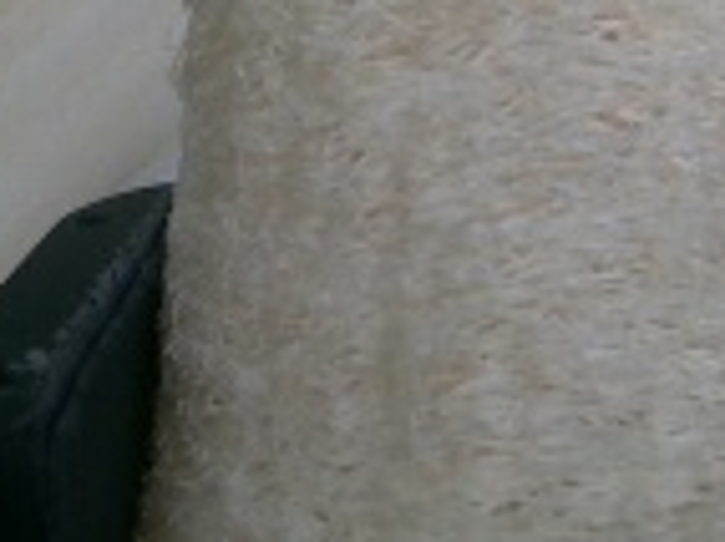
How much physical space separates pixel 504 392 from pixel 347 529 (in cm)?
1.1

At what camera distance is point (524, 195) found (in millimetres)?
63

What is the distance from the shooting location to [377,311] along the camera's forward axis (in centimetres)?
6.3

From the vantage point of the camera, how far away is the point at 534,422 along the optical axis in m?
0.059

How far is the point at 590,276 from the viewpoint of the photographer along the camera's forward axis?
0.062 meters

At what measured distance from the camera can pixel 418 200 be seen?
6.5cm

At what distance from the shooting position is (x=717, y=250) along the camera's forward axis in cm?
6.3

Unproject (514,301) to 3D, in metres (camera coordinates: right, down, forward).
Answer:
(0.009, 0.002, 0.061)

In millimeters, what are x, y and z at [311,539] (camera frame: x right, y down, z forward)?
(-3, 14, 61)

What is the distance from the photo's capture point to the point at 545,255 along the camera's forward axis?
6.2 cm

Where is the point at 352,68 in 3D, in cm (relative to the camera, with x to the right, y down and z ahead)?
(-0.1, -1.3, 6.8)

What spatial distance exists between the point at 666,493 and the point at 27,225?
4.47 inches

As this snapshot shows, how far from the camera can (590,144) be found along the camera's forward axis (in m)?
0.064

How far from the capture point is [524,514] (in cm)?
5.7
